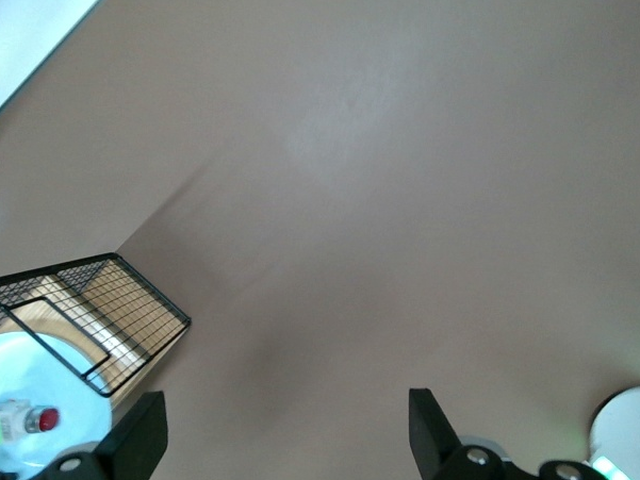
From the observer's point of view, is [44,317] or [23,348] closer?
[44,317]

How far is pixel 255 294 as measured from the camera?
0.612 meters

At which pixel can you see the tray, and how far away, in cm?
(131, 309), 52.3 cm

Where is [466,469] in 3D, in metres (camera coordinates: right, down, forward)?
(0.035, 0.055, 0.098)

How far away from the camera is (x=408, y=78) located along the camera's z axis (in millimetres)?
579

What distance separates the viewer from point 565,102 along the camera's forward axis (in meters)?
0.580

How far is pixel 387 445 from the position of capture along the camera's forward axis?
0.634 metres

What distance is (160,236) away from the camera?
605mm

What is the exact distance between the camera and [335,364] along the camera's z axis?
24.46 inches

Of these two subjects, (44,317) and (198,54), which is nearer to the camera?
(44,317)

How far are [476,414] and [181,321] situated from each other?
18.45 inches

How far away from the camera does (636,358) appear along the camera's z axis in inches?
24.31

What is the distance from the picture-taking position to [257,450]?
63.8 centimetres

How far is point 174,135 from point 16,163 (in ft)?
0.787

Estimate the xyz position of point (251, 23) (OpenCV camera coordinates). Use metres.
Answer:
(-0.095, -0.301, 0.574)

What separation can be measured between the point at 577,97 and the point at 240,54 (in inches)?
18.77

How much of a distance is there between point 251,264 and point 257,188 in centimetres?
11.1

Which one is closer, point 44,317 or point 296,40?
point 44,317
